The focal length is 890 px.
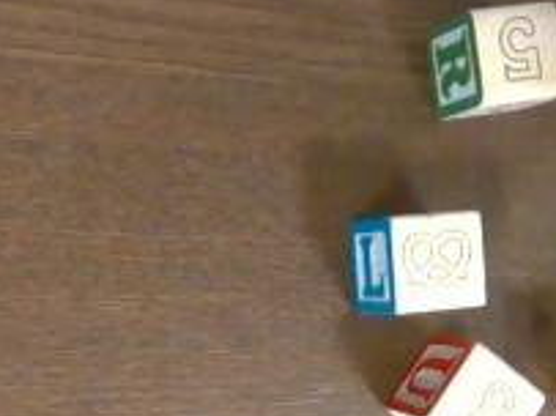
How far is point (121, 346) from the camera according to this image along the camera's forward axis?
10.87 inches

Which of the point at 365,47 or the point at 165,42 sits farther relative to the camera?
the point at 365,47

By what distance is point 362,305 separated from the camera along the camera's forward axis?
0.30m

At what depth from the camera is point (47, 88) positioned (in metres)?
0.28

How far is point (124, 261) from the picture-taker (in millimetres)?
279

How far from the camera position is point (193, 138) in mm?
290

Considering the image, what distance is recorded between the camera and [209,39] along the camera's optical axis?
294mm

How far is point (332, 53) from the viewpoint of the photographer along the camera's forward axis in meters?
0.31

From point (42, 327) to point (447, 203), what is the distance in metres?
0.14

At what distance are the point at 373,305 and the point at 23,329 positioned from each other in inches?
4.39

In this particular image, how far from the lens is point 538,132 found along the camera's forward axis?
1.082 ft

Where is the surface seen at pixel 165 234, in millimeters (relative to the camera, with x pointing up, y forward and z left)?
(-9, 284, 37)

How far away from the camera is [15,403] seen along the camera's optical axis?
26.4cm

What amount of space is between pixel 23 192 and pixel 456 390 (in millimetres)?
147

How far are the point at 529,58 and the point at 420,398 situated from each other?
112 millimetres

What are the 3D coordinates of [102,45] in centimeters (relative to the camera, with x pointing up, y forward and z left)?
(5.1, 28.3, 5.6)

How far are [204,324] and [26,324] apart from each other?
2.24 inches

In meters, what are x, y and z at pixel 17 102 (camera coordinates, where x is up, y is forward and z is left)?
(0.033, 0.272, 0.081)

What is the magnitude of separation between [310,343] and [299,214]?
0.04 metres
